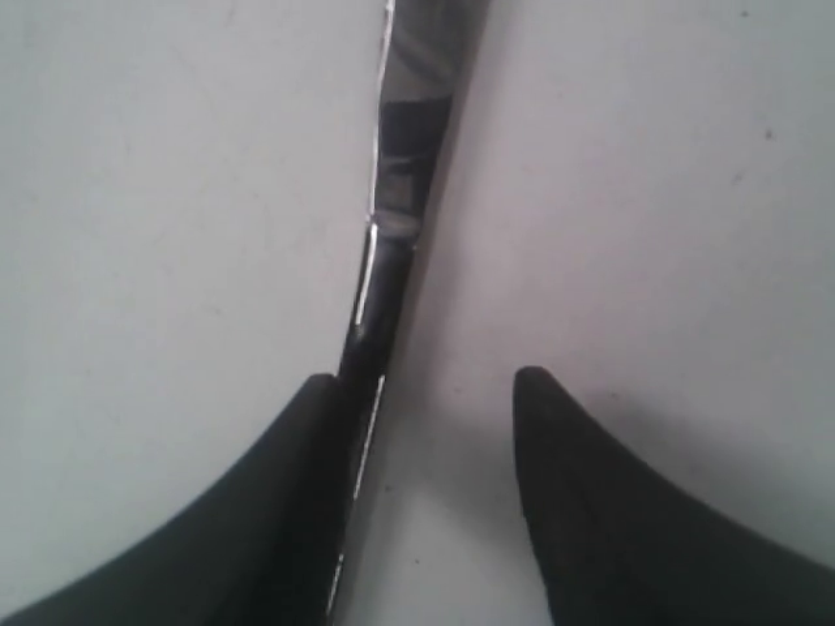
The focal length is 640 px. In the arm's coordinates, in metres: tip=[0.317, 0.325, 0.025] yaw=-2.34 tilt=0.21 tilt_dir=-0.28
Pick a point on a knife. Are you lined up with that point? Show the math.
Knife: at (398, 194)
Where the gripper would land: (419, 428)
Offset right in the image ≈ -0.005 m
Offset up in the image ≈ 0.048 m
Image right, in the arm's axes = (cos(yaw), sin(yaw)) = (cos(-2.34), sin(-2.34)) = (-0.696, -0.718)
Image up, in the arm's axes = (-sin(yaw), cos(yaw)) = (0.718, -0.696)
Move = offset right · image right + offset up · image up = -0.005 · (-0.696, -0.718) + 0.048 · (0.718, -0.696) = (0.038, -0.030) m
Target = tip + move = (0.317, 0.325) + (0.038, -0.030) = (0.355, 0.295) m
Distance to move = √(0.038² + (-0.030)²) = 0.048 m
Lined up (within 0.02 m)? 0.048 ≥ 0.02, so no
